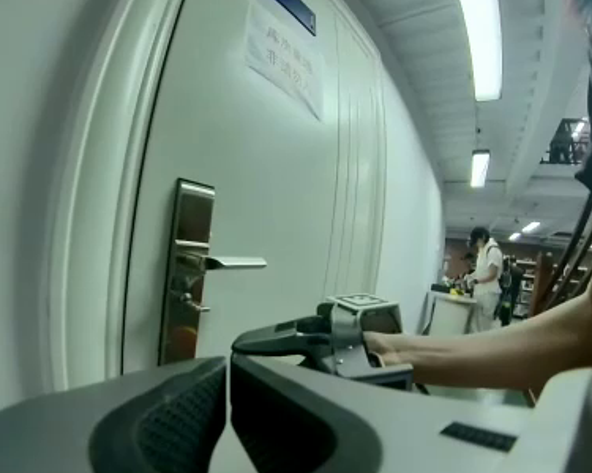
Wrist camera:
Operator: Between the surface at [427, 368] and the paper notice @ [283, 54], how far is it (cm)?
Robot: 65.8
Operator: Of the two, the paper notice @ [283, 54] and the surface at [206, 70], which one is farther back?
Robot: paper notice @ [283, 54]
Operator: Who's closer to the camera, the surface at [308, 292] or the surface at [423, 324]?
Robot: surface at [308, 292]
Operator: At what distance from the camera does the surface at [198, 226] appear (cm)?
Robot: 35.4
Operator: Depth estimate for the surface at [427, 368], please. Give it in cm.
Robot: 21.0
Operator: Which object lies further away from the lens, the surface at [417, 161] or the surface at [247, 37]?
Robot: surface at [417, 161]
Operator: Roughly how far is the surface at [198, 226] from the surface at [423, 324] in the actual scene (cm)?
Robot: 355.8
